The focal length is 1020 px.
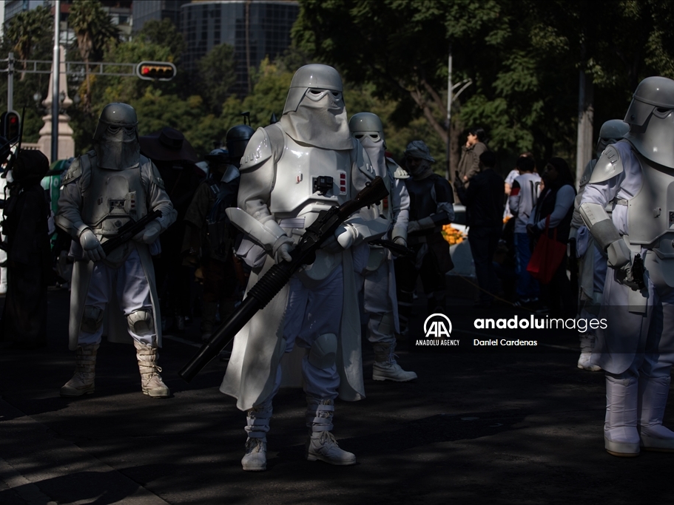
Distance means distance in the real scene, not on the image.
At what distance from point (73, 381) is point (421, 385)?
103 inches

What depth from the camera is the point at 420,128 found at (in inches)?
2741

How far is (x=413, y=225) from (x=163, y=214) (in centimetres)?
289

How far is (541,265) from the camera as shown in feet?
35.1

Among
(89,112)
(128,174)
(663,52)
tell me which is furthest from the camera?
(89,112)

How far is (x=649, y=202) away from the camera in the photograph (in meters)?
5.62

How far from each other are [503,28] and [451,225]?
19.9 metres

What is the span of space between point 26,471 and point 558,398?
3.73m

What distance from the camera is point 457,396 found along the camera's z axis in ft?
24.4

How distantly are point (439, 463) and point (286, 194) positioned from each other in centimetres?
170

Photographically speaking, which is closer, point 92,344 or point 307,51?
point 92,344

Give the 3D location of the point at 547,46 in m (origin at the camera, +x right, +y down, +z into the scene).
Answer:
(5.12, -5.03, 24.79)

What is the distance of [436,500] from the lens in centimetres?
492

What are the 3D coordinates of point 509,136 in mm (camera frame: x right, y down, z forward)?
(6087, -4102, 35949)

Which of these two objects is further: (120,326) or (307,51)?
(307,51)

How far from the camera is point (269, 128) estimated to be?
5470 millimetres

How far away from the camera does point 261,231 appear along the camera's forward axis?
5.29m

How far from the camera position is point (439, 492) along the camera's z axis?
5.04 meters

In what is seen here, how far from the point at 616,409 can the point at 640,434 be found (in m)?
0.28

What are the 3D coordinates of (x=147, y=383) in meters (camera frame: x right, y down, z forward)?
(-1.39, 0.96, 7.49)

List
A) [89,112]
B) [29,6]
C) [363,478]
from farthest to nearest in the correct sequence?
[89,112], [29,6], [363,478]

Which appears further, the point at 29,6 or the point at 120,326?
the point at 29,6

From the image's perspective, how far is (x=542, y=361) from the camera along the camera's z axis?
891cm
